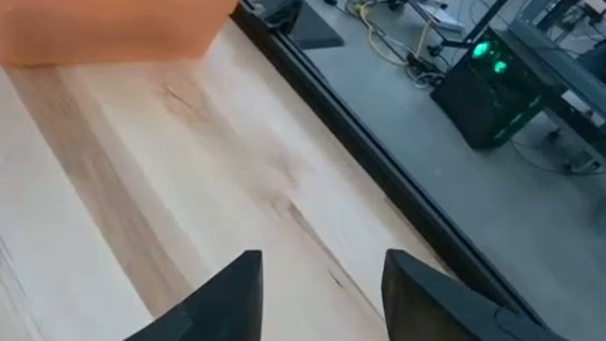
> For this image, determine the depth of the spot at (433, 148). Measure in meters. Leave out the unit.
2.35
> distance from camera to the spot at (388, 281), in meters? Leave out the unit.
0.10
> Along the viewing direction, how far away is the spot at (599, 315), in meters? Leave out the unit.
2.05
